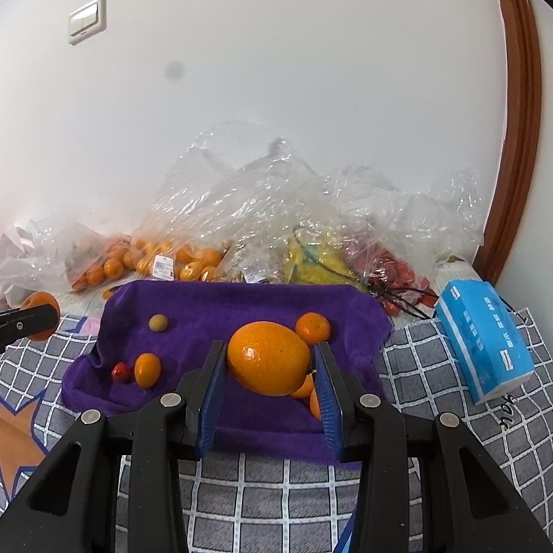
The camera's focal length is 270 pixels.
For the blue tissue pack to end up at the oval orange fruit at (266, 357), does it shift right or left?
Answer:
left
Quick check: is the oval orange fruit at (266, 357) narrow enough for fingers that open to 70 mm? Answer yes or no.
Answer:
yes
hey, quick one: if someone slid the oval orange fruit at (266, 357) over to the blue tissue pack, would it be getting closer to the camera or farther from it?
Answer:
farther
